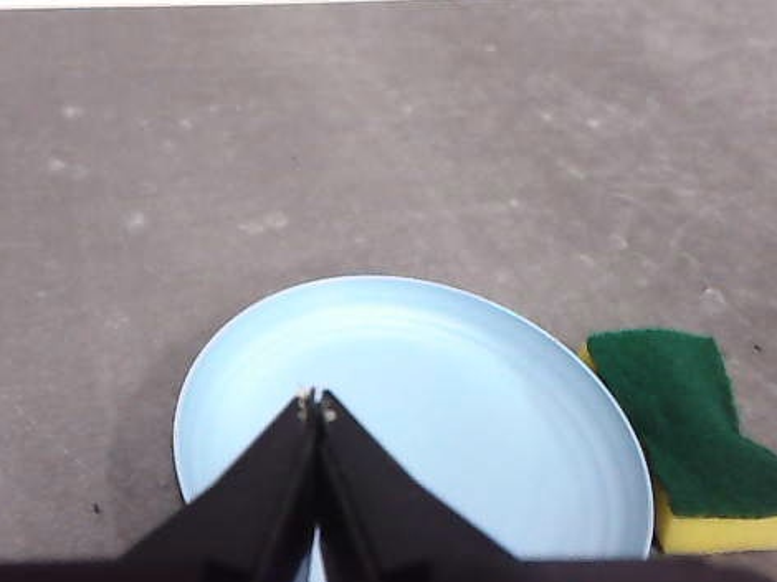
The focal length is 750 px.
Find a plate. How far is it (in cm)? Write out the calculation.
Position in the image: (468, 414)
Endpoints: (189, 370), (638, 447)
Span in the image = √((638 - 189)² + (447 - 370)²) = 456 px
Real span ≈ 20.2 cm
Depth = focal length × real span / span in the image = 750 × 20.2 / 456 = 33.2 cm
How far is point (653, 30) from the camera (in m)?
0.820
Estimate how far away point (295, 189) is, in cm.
51.0
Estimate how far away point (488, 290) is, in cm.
44.5
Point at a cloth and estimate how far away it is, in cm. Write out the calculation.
Position in the image: (691, 430)
Endpoints: (666, 329), (756, 550)
Span in the image = √((756 - 666)² + (550 - 329)²) = 239 px
Real span ≈ 10.4 cm
Depth = focal length × real span / span in the image = 750 × 10.4 / 239 = 32.6 cm
